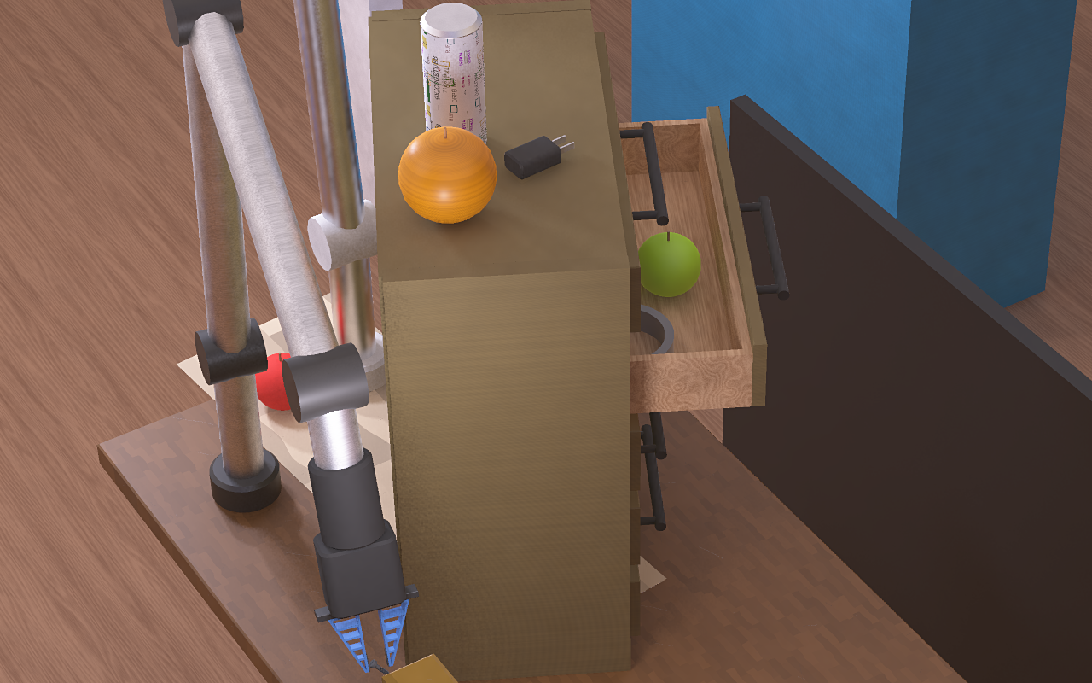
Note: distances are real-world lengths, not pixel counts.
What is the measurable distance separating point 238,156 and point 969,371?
0.915m

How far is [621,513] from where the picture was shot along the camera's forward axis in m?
2.635

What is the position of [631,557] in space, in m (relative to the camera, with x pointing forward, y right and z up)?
(2.705, 0.079, -0.198)

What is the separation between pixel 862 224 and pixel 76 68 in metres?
2.010

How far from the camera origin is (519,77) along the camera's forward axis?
2.686 m

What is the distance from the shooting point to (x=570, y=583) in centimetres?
268.5

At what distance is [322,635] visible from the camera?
9.206 feet

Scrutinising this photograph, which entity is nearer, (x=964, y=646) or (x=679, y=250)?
(x=679, y=250)

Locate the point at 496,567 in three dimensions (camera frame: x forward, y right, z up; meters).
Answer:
(2.665, -0.045, -0.204)

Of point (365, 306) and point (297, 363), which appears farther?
point (365, 306)

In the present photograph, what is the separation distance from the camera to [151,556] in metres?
3.874

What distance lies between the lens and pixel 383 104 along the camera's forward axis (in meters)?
2.656

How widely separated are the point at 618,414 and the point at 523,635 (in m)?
0.277

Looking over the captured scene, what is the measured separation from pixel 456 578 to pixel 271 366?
1.496 ft

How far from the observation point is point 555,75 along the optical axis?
2687 mm

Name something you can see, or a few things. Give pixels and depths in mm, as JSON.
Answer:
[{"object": "can", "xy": [454, 68], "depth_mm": 2522}]

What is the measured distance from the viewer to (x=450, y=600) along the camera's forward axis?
268.8 centimetres

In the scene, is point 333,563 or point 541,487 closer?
point 333,563
